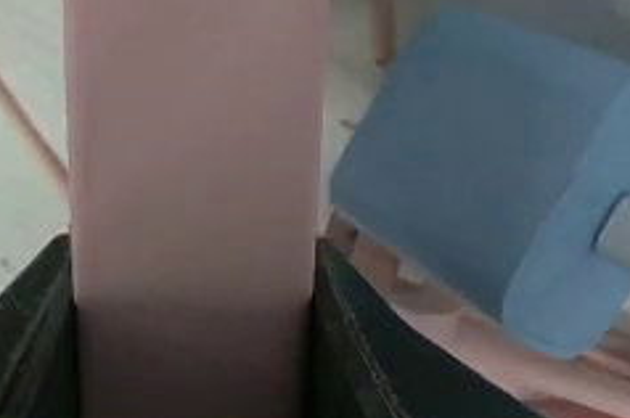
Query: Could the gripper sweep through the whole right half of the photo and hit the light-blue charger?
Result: yes
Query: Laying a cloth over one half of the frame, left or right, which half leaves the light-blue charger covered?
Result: right
